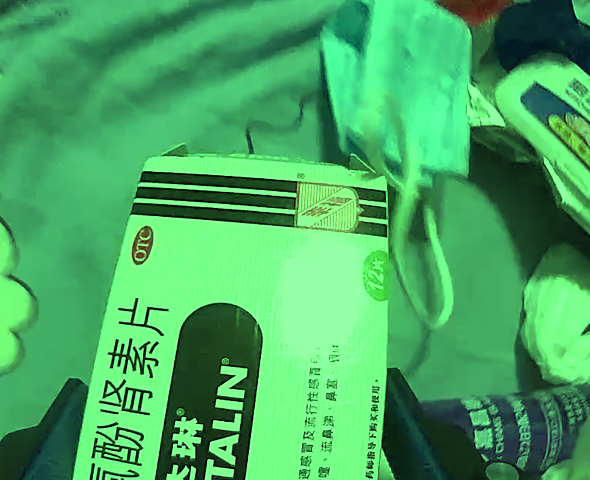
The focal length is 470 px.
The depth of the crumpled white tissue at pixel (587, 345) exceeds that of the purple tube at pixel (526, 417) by 26 mm.
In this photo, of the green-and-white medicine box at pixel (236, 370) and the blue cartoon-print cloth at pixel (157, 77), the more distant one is the blue cartoon-print cloth.
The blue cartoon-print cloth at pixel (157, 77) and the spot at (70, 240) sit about 72 mm from each other.
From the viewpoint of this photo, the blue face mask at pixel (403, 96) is 155 mm away.
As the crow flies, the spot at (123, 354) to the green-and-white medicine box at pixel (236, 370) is 27 mm.
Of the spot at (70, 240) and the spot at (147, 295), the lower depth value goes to the spot at (147, 295).
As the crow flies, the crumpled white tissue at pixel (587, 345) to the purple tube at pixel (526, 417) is 51 mm.
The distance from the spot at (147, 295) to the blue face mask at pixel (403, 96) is 107 mm.
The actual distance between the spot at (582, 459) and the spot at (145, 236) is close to 148 mm.
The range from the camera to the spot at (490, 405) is 135 mm.
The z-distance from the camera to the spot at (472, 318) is 173 mm.
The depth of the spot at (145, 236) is 117 mm.
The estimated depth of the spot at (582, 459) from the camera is 116 mm.
